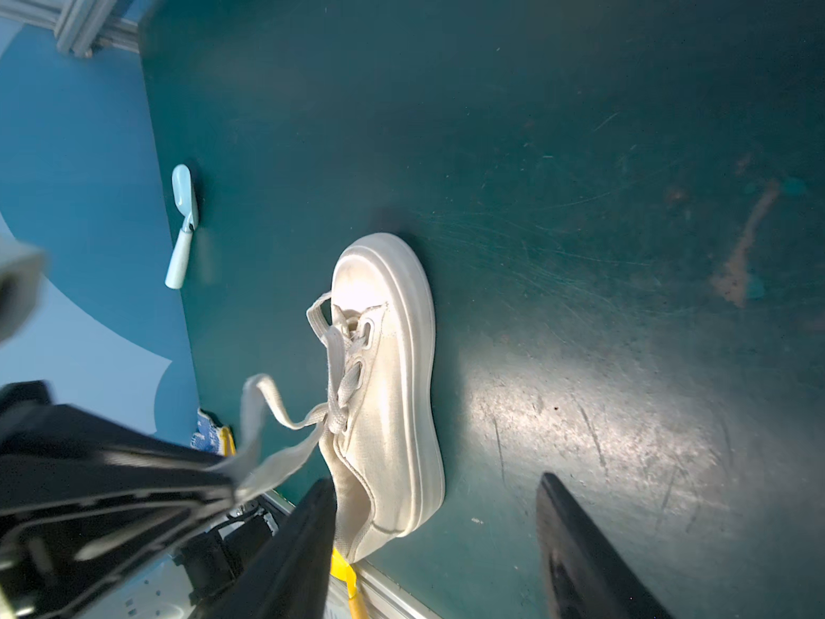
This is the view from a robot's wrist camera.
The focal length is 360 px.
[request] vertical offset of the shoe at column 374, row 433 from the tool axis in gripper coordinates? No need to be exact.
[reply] down: 13 centimetres
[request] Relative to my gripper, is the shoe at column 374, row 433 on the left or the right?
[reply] left
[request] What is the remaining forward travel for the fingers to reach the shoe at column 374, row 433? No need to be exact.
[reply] about 14 centimetres
